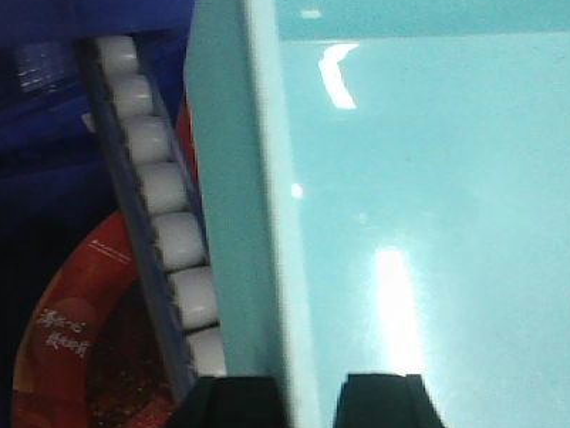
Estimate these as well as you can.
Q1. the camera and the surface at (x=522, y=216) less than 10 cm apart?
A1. no

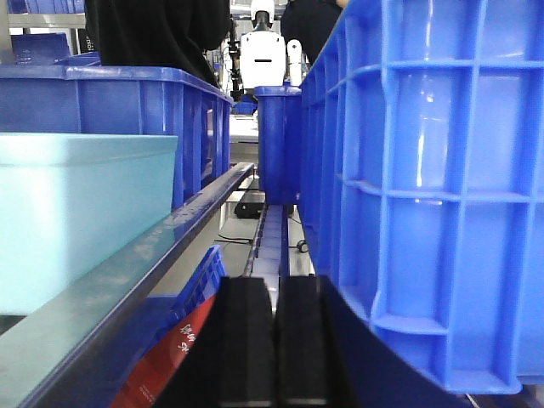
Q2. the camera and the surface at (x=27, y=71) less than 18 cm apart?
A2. no

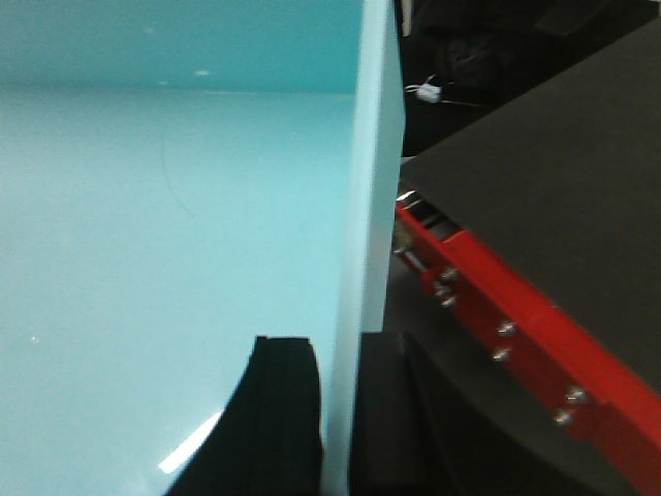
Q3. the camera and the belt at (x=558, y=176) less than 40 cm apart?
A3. no

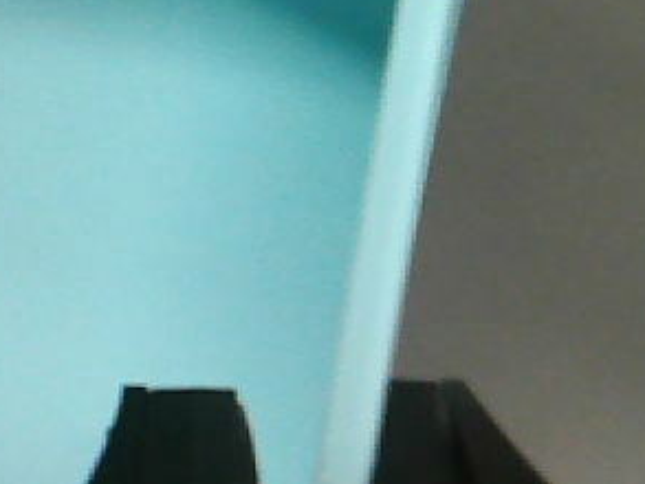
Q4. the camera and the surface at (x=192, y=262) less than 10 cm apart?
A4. no

